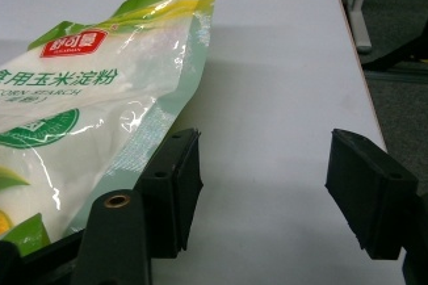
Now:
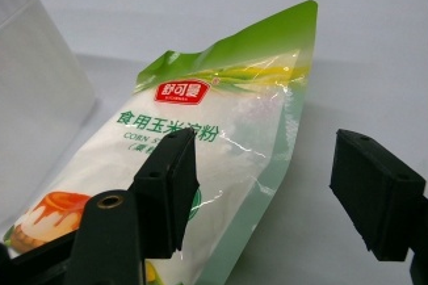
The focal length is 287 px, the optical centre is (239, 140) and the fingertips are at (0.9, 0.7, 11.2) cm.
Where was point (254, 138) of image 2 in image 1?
[157, 71]
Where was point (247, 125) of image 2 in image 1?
[150, 60]
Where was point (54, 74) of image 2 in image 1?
out of view
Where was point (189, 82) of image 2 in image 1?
[83, 32]
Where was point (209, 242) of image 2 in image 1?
[92, 170]
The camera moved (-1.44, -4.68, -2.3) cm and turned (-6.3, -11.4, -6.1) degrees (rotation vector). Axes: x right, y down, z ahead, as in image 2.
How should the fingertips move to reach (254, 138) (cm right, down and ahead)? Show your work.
In image 1: (157, 71)
Lens distortion: small
With the camera's turn undone = (157, 71) rotated by (6.3, 11.4, 6.1) degrees = (224, 34)
Disparity in y = 34 − 138 = -104 px
Pixels from centre = 34 − 140 = -106 px
Depth = (focal length × move down − pixels from centre × move ahead) ÷ disparity = (287 × (-4.68) − (-106) × (-2.3)) ÷ (-104) = (-1343.16 − 243.8) ÷ (-104) = -1586.96 ÷ (-104) = 15.3 cm
Right of the camera = (x − centre x) × depth ÷ focal length = (254 − 239) × 15.3 ÷ 287 = 0.8 cm
Down from the camera = (y − centre y) × depth ÷ focal length = (138 − 140) × 15.3 ÷ 287 = -0.1 cm
Offset = (right, down, depth) − fingertips = (0.8, -0.1, 15.3) − (0.9, 0.7, 11.2) = (-0.1, -0.8, 4.1) cm
Between the fingers? no
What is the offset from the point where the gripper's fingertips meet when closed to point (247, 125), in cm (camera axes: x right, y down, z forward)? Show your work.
In image 1: (150, 60)
Lens distortion: small
With the camera's turn undone = (150, 60) rotated by (6.3, 11.4, 6.1) degrees = (218, 22)
Disparity in y = 22 − 125 = -103 px
Pixels from centre = 22 − 140 = -118 px
Depth = (focal length × move down − pixels from centre × move ahead) ÷ disparity = (287 × (-4.68) − (-118) × (-2.3)) ÷ (-103) = (-1343.16 − 271.4) ÷ (-103) = -1614.56 ÷ (-103) = 15.7 cm
Right of the camera = (x − centre x) × depth ÷ focal length = (247 − 239) × 15.7 ÷ 287 = 0.4 cm
Down from the camera = (y − centre y) × depth ÷ focal length = (125 − 140) × 15.7 ÷ 287 = -0.8 cm
Offset = (right, down, depth) − fingertips = (0.4, -0.8, 15.7) − (0.9, 0.7, 11.2) = (-0.5, -1.5, 4.5) cm
Between the fingers? no
